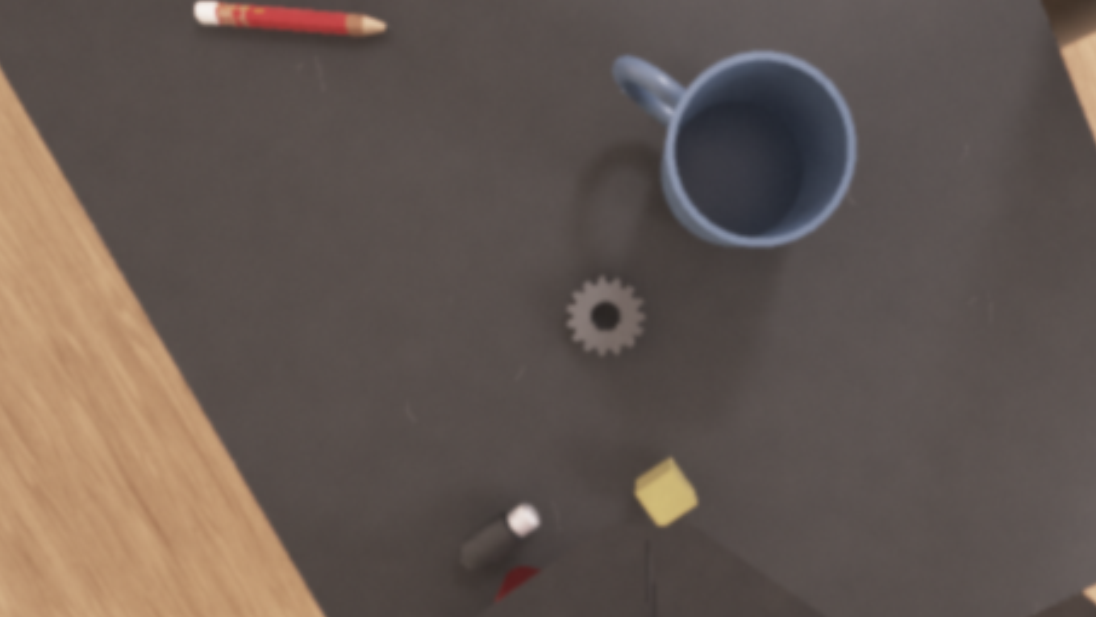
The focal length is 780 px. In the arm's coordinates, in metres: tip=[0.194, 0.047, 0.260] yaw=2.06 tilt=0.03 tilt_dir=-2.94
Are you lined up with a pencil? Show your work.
Pencil: pixel (289, 20)
Going straight down, the gripper lands at: (645, 332)
Gap right in the picture ≈ -0.180 m
Gap up in the picture ≈ 0.162 m
Picture right, in the arm's axes = (cos(yaw), sin(yaw)) = (cos(2.06), sin(2.06)) = (-0.470, 0.883)
Picture up, in the arm's axes = (-sin(yaw), cos(yaw)) = (-0.883, -0.470)
Move = gap right · picture right + gap up · picture up = -0.180 · (-0.470, 0.883) + 0.162 · (-0.883, -0.470) = (-0.058, -0.235) m
Goal = tip + move = (0.194, 0.047) + (-0.058, -0.235) = (0.136, -0.188) m
Length of the move = √((-0.058)² + (-0.235)²) = 0.242 m
Lined up (within 0.02 m)? 0.242 ≥ 0.02, so no
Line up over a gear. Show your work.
Gear: pixel (606, 335)
Going straight down, the gripper lands at: (645, 332)
Gap right in the picture ≈ -0.021 m
Gap up in the picture ≈ 0.000 m
Picture right, in the arm's axes = (cos(yaw), sin(yaw)) = (cos(2.06), sin(2.06)) = (-0.470, 0.883)
Picture up, in the arm's axes = (-sin(yaw), cos(yaw)) = (-0.883, -0.470)
Move = gap right · picture right + gap up · picture up = -0.021 · (-0.470, 0.883) + 0.000 · (-0.883, -0.470) = (0.010, -0.019) m
Goal = tip + move = (0.194, 0.047) + (0.010, -0.019) = (0.204, 0.028) m
Length of the move = √(0.010² + (-0.019)²) = 0.021 m
Lined up before moving (within 0.02 m)? 0.021 ≥ 0.02, so no
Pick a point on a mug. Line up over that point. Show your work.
Mug: pixel (748, 146)
Going straight down, the gripper lands at: (645, 332)
Gap right in the picture ≈ 0.055 m
Gap up in the picture ≈ 0.100 m
Picture right, in the arm's axes = (cos(yaw), sin(yaw)) = (cos(2.06), sin(2.06)) = (-0.470, 0.883)
Picture up, in the arm's axes = (-sin(yaw), cos(yaw)) = (-0.883, -0.470)
Move = gap right · picture right + gap up · picture up = 0.055 · (-0.470, 0.883) + 0.100 · (-0.883, -0.470) = (-0.114, 0.002) m
Goal = tip + move = (0.194, 0.047) + (-0.114, 0.002) = (0.080, 0.049) m
Length of the move = √((-0.114)² + 0.002²) = 0.114 m
Lined up before moving (within 0.02 m)? 0.114 ≥ 0.02, so no
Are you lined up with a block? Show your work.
Block: pixel (666, 492)
Going straight down, the gripper lands at: (645, 332)
Gap right in the picture ≈ 0.011 m
Gap up in the picture ≈ -0.084 m
Picture right, in the arm's axes = (cos(yaw), sin(yaw)) = (cos(2.06), sin(2.06)) = (-0.470, 0.883)
Picture up, in the arm's axes = (-sin(yaw), cos(yaw)) = (-0.883, -0.470)
Move = gap right · picture right + gap up · picture up = 0.011 · (-0.470, 0.883) + (-0.084) · (-0.883, -0.470) = (0.069, 0.049) m
Goal = tip + move = (0.194, 0.047) + (0.069, 0.049) = (0.263, 0.096) m
Length of the move = √(0.069² + 0.049²) = 0.085 m
Lined up (within 0.02 m)? 0.085 ≥ 0.02, so no
